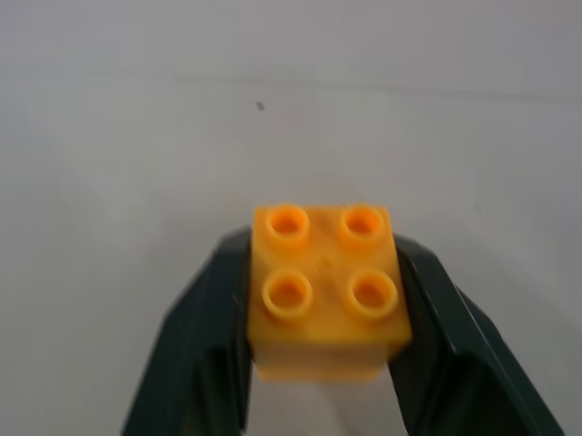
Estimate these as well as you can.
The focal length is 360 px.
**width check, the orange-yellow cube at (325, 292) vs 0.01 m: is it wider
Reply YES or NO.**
YES

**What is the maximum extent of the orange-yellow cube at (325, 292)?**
Roughly 0.044 m at its longest.

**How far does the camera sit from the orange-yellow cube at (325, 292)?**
About 0.074 m.

